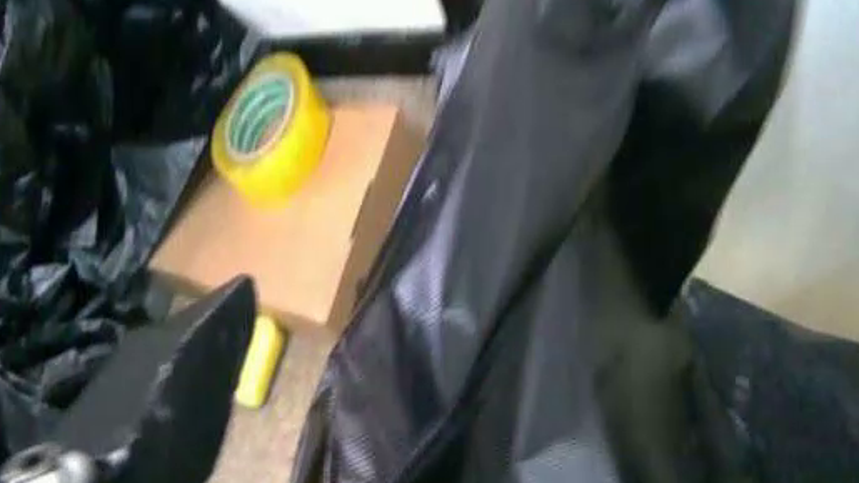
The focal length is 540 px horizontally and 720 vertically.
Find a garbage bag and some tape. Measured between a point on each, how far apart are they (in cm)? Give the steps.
Garbage bag: at (60, 69), depth ≈ 53.0 cm
Tape: at (272, 127), depth ≈ 56.8 cm
Difference across the image ≈ 20.2 cm
Depth difference = 56.8 - 53.0 = 3.8 cm
Total distance = √(difference across the image² + depth difference²) = √(20.2² + 3.8²) = 20.6 cm
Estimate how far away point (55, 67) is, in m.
0.525
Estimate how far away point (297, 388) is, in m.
0.553
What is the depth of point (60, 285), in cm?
60.3
